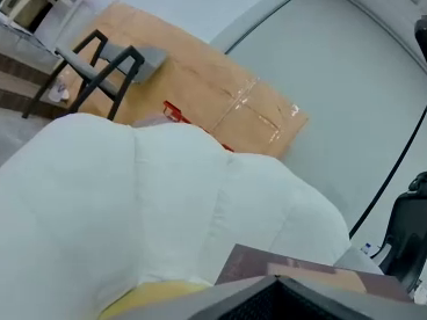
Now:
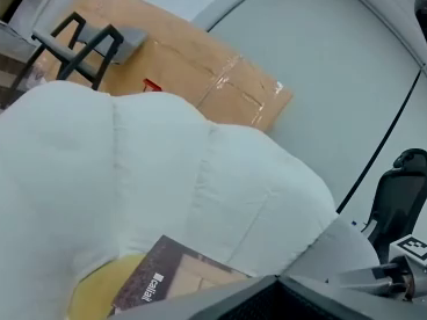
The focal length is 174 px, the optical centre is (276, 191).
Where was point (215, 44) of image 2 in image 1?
[233, 67]
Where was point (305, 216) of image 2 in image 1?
[319, 246]
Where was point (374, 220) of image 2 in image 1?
[388, 244]
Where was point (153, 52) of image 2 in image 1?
[173, 73]
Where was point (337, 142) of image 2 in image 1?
[351, 163]
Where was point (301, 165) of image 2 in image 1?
[315, 193]
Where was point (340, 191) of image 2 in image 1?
[353, 214]
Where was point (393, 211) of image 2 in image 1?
[408, 235]
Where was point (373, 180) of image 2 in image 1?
[387, 202]
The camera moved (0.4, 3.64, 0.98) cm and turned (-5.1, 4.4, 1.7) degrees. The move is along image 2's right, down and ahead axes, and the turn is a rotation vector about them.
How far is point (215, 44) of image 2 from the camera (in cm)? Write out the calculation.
Same point in image 1: (233, 67)
Lens distortion: too large to triangulate
Depth by eye: about 80.0 cm
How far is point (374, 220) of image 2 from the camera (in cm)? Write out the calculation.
Same point in image 1: (388, 244)
Lens distortion: too large to triangulate
Depth by eye: about 92.6 cm
